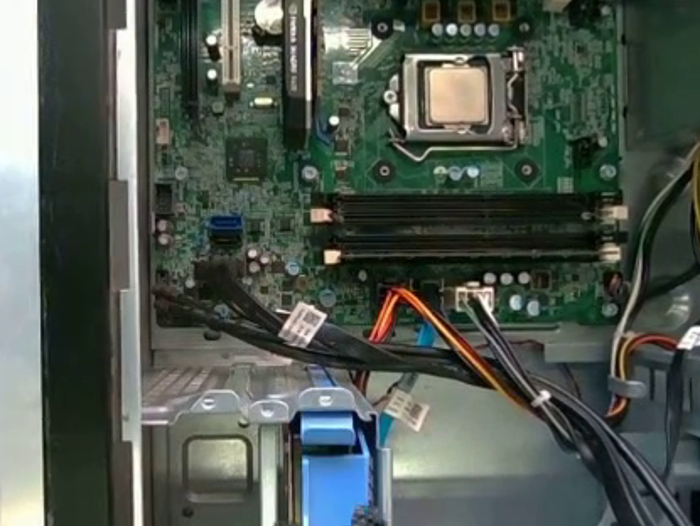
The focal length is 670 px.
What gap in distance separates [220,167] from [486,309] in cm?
15.1

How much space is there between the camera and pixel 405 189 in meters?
0.354

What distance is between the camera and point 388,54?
0.357 meters

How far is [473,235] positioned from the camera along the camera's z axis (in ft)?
1.143

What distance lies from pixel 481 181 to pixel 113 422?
23.9cm

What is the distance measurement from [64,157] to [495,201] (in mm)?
231

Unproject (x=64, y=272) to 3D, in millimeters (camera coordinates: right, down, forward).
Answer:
(-80, 2, 179)

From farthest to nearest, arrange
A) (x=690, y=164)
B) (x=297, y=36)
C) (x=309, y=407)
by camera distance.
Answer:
(x=690, y=164) > (x=297, y=36) > (x=309, y=407)

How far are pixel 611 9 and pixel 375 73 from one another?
0.130m

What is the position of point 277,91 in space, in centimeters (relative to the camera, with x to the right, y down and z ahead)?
(-3.8, -8.9, 34.8)

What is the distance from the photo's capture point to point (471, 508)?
0.370 meters

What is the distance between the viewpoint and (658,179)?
381mm

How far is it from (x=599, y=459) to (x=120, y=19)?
0.823 ft

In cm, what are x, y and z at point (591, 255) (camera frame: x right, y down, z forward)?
(12.4, -0.4, 35.8)

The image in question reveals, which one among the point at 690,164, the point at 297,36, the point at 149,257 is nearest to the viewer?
the point at 297,36

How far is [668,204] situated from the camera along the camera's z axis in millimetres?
362

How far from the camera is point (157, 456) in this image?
345 mm

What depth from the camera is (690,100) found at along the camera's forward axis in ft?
1.063

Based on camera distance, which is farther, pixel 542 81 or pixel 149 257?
pixel 542 81

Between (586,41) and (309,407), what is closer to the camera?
(309,407)

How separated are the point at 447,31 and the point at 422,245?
11.2 centimetres

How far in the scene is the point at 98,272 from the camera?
0.181m

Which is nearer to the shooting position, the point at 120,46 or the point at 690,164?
the point at 120,46
